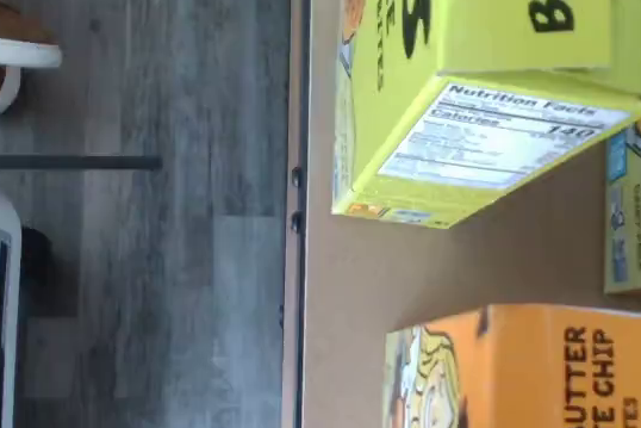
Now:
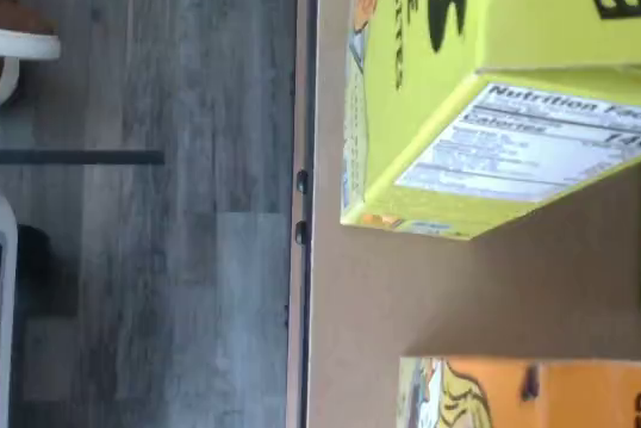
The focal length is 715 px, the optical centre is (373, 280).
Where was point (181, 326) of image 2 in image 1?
[179, 326]
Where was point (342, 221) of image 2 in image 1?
[333, 211]
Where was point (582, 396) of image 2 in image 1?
[522, 330]
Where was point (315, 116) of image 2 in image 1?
[309, 117]
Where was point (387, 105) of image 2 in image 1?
[371, 105]
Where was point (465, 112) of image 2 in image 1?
[431, 108]
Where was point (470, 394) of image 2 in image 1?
[441, 346]
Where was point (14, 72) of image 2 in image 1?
[16, 80]
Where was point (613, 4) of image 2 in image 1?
[545, 20]
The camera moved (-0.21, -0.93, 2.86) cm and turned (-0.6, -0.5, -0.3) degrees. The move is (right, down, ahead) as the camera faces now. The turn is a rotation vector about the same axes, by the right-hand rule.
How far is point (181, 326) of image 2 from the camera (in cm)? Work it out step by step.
In image 1: (179, 326)
Lens distortion: small
Without the rotation = (179, 326) rotated by (0.6, 0.5, 0.3) degrees = (186, 317)
Shift in y = 317 - 326 = -9 px, too small to triangulate
Depth by eye ≈ 94.6 cm
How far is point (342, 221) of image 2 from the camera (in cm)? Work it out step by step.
In image 1: (333, 211)
Lens distortion: small
Without the rotation = (333, 211) rotated by (0.6, 0.5, 0.3) degrees = (340, 203)
Shift in y = 203 - 221 = -18 px
Pixels from centre = 203 - 280 = -77 px
Depth = (focal length * move down - pixels from centre * move ahead) / shift = (715 * (-0.93) - (-77) * 2.86) / (-18) = (-664.95 - (-220.22)) / (-18) = -444.73 / (-18) = 24.7 cm
